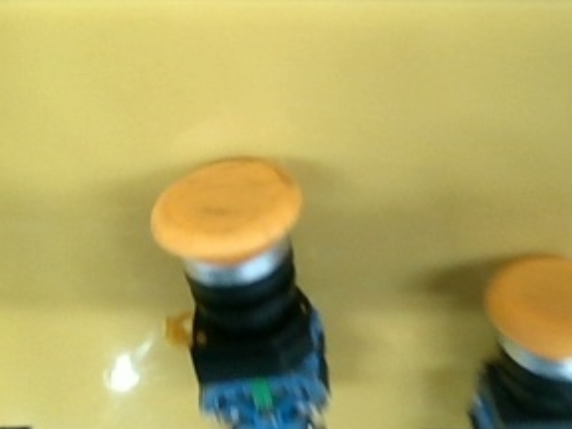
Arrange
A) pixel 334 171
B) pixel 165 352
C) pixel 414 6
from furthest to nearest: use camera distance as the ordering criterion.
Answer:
pixel 165 352
pixel 334 171
pixel 414 6

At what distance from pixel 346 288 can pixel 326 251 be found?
0.050 ft

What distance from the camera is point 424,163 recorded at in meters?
0.212

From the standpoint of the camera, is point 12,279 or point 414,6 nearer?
point 414,6

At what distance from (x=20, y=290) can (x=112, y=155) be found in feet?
0.182

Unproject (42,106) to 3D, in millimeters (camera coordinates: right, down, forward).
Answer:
(-64, -29, 201)

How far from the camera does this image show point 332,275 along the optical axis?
23.1 centimetres

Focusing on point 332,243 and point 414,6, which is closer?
point 414,6

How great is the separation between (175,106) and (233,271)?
46 millimetres

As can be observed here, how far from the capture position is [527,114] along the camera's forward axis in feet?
0.670

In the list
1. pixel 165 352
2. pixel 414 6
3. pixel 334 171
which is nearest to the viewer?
pixel 414 6

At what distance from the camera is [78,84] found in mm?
198

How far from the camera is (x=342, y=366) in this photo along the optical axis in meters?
0.249

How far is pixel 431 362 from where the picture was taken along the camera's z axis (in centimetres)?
24.9

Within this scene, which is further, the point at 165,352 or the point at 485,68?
the point at 165,352

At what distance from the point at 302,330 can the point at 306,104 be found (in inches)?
2.43

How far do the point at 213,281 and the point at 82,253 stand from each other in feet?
0.168

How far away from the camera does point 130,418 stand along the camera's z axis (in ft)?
0.851

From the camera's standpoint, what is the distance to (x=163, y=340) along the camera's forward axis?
24.2cm

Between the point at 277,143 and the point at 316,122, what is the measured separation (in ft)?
0.041

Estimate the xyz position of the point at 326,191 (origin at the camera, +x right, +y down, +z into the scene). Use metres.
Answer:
(0.011, -0.007, 0.216)

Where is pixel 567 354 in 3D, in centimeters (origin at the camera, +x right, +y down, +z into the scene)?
(7.6, 3.8, 20.8)

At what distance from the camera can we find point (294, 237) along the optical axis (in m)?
0.224
